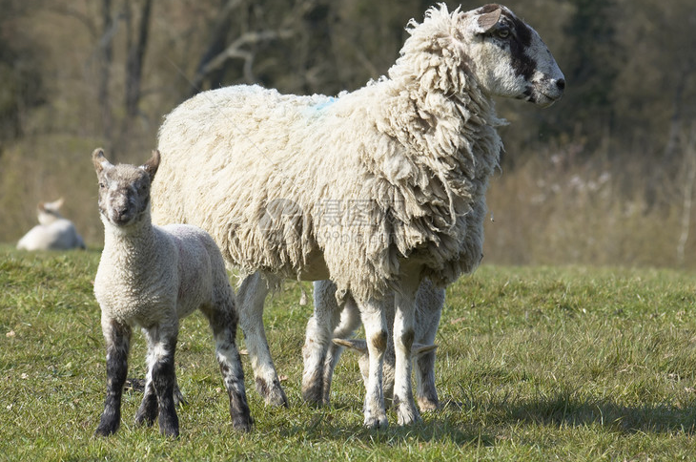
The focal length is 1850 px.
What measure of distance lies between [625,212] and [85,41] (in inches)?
1307

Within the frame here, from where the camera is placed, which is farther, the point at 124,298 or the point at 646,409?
the point at 646,409

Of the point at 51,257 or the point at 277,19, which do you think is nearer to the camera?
the point at 51,257

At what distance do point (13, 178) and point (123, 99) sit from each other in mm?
14380

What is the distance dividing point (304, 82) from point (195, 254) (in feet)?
132

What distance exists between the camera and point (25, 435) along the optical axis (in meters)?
9.81

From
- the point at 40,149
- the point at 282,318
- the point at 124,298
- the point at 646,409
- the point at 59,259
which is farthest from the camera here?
the point at 40,149

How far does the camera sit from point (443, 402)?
38.3ft

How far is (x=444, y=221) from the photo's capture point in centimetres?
1006

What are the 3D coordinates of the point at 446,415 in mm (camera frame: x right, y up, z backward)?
(560, -1047, -10510)

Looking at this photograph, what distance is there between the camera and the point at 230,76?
54.3 meters

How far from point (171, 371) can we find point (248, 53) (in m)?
41.2

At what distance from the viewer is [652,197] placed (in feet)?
132

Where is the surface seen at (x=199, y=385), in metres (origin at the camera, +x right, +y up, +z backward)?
(-0.99, -1.03, -12.41)

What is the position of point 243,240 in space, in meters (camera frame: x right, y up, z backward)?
(-0.64, -0.06, -11.30)

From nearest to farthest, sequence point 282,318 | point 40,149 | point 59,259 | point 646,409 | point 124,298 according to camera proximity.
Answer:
1. point 124,298
2. point 646,409
3. point 282,318
4. point 59,259
5. point 40,149

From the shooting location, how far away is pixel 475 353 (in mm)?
13411

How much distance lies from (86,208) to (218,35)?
717 inches

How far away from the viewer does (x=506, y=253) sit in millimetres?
34342

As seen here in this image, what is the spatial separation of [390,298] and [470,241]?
1.27 m

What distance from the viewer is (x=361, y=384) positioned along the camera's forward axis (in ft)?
41.6

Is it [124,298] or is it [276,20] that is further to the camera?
[276,20]

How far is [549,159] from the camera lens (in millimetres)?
37875
